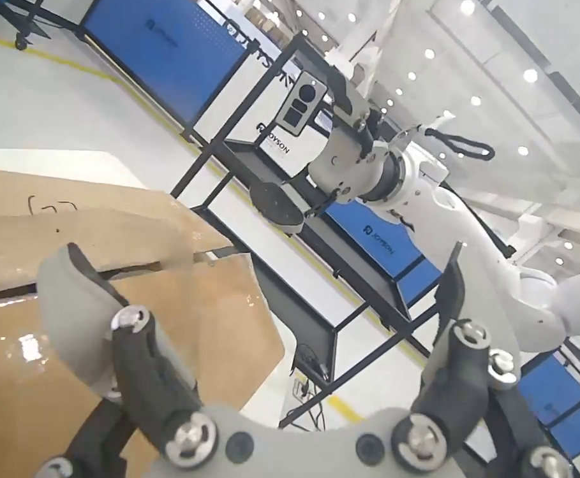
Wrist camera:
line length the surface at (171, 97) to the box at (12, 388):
3.45 m
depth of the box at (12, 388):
0.13 m
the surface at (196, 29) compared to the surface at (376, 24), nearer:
The surface at (196, 29)
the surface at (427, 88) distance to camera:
4.65 m
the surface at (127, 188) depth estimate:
0.32 m
